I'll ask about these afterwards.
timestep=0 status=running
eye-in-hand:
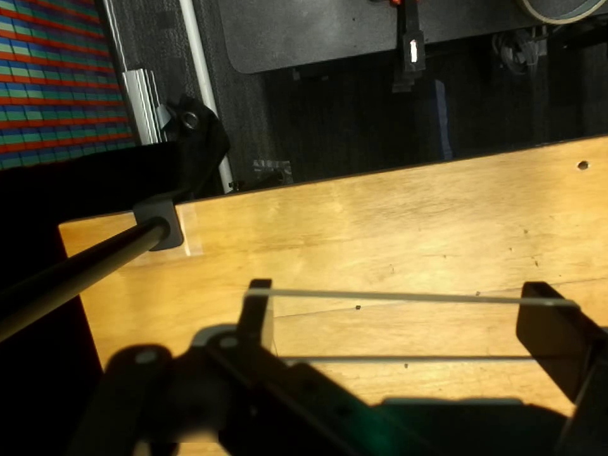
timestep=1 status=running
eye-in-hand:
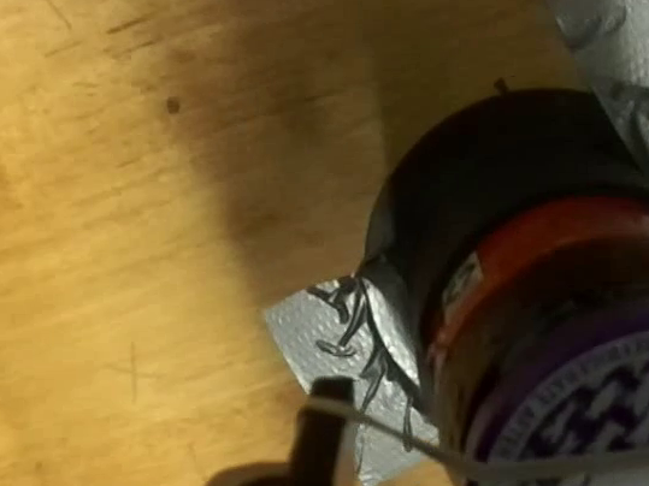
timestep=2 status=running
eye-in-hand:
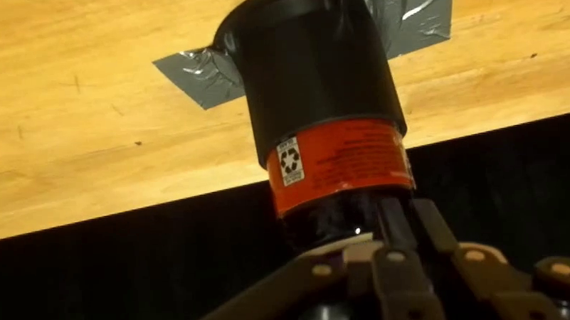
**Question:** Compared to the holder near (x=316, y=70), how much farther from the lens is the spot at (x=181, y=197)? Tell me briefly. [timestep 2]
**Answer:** About 274 mm further away.

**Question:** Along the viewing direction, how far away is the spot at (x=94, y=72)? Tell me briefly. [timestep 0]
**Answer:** 1165 mm or so.

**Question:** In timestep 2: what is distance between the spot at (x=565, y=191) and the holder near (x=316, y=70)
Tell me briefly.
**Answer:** Just about 690 mm.

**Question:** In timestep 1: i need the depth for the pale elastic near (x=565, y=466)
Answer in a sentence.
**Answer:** It's roughly 142 mm from the lens.

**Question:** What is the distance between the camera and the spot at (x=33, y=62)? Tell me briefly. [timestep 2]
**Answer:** Close to 274 mm.

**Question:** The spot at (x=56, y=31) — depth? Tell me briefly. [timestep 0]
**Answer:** Approximately 1043 mm.

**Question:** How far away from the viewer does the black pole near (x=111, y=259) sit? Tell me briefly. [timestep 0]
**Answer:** About 396 mm.

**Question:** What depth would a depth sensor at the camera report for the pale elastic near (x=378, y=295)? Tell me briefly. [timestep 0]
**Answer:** Depth: 505 mm.

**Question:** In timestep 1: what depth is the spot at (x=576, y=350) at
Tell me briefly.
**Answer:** Maybe 139 mm.

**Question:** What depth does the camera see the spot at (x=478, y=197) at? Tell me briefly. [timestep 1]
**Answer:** Looks like 209 mm.

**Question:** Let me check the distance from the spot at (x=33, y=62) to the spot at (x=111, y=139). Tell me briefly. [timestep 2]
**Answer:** Around 107 mm.

